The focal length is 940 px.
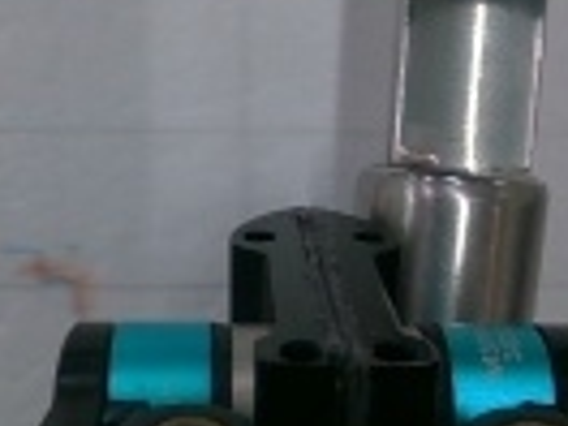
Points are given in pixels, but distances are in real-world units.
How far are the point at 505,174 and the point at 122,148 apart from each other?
46 mm

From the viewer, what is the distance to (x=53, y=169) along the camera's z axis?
0.11 metres

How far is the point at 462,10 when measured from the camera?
99 millimetres

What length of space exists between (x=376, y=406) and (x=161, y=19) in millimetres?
62

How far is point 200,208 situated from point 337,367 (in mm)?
49

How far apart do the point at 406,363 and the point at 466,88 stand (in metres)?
0.04

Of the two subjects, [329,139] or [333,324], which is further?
[329,139]

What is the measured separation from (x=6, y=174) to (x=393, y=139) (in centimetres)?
4.8

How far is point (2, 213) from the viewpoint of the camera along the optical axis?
4.48 inches

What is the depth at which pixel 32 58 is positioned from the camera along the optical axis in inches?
4.43

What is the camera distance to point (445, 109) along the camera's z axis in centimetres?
9.9

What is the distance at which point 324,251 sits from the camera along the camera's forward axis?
9.1 centimetres

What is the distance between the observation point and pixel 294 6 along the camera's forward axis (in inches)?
4.58

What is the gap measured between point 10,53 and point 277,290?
0.05m

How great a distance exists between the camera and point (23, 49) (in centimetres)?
11.2

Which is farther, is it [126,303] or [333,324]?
[126,303]

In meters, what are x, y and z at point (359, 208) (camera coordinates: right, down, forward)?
(0.009, 0.000, 0.114)

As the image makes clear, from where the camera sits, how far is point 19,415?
0.381ft

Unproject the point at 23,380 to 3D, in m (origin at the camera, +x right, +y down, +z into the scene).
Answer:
(-0.033, 0.021, 0.116)

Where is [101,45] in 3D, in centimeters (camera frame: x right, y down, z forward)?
(-2.2, -2.0, 11.4)
